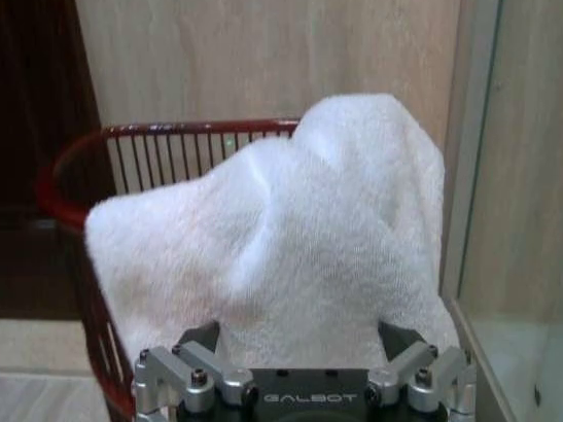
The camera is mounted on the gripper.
[request] Tell me which of point (73, 74) and point (60, 377) is more distant from the lens.
[reply] Point (60, 377).
[request] Out of point (300, 98) and point (25, 50), which one is the farther away?
[reply] Point (25, 50).
[request] Point (181, 30) closer than 90 cm to the lens?
[reply] Yes.
[request] Estimate the distance between the camera and point (240, 65).
[reply] 42.5 cm.
[request] What distance is point (150, 19) from the camera at?
[reply] 42.7 cm.
[request] Taking depth into account, what's the distance between point (181, 30) and point (60, 377)?
[reply] 60.4 cm.
